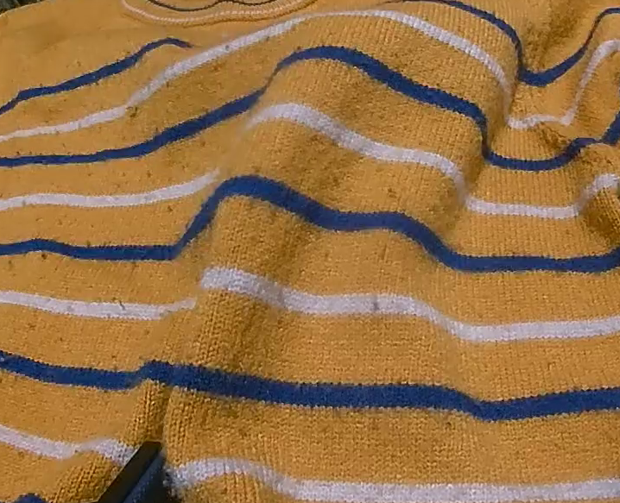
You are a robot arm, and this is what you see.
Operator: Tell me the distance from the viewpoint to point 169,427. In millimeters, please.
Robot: 105 millimeters
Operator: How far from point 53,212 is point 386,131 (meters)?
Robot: 0.113 meters
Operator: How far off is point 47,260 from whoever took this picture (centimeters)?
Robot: 15.5 centimeters
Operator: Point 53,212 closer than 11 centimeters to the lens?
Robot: no
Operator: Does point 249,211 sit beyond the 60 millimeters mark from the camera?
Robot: yes
